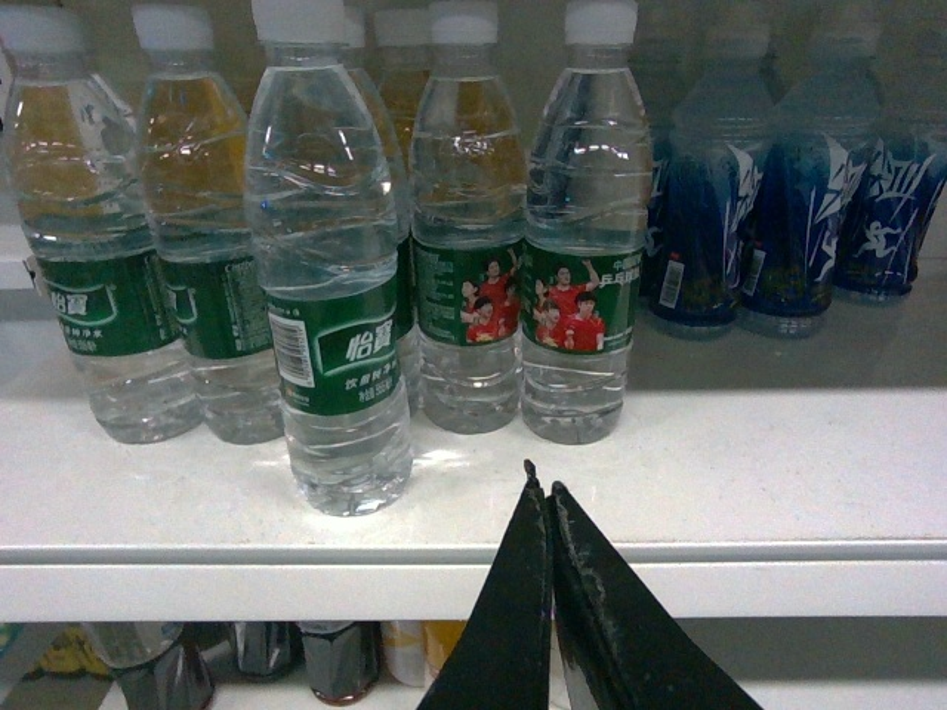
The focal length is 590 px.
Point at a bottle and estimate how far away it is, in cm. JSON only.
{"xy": [77, 188], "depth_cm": 27.7}
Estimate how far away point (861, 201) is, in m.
0.483
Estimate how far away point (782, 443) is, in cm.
34.9
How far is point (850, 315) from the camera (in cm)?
49.8
